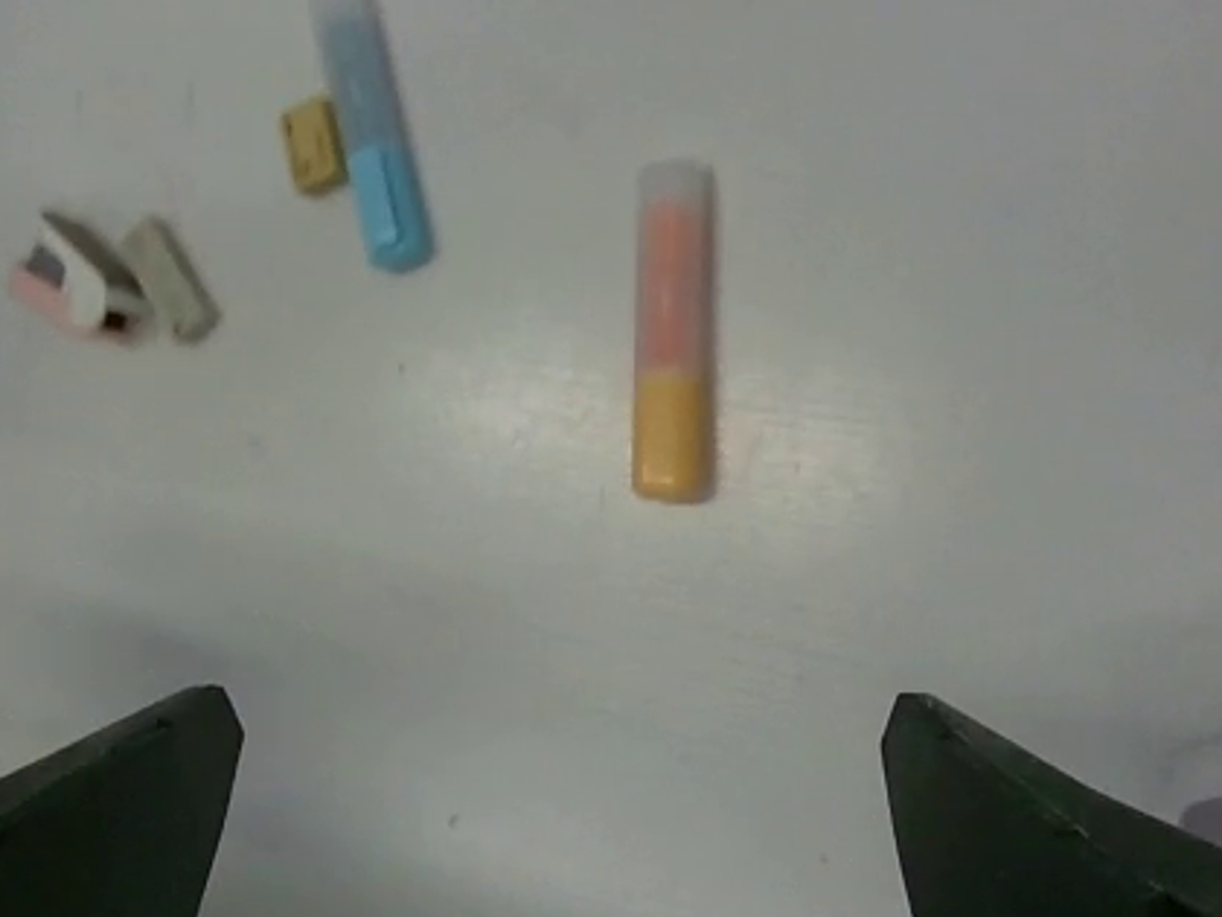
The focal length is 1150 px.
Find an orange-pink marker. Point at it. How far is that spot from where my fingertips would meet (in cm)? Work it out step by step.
Where the fingertips would meet: pixel (553, 718), depth ≈ 14.9 cm
Orange-pink marker: pixel (673, 406), depth ≈ 39.4 cm
Ahead = object depth − fingertip depth = 39.4 − 14.9 = 24.5 cm
Right of the fingertips ≈ 3.2 cm
Down from the fingertips ≈ -7.6 cm
Straight-line distance = √(ahead² + right² + down²) = √(24.5² + 3.2² + (-7.6)²) = 25.9 cm
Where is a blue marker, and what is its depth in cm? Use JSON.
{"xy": [350, 33], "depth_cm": 44.3}
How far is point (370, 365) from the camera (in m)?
0.46
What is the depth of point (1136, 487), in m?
0.35
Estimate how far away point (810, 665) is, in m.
0.40
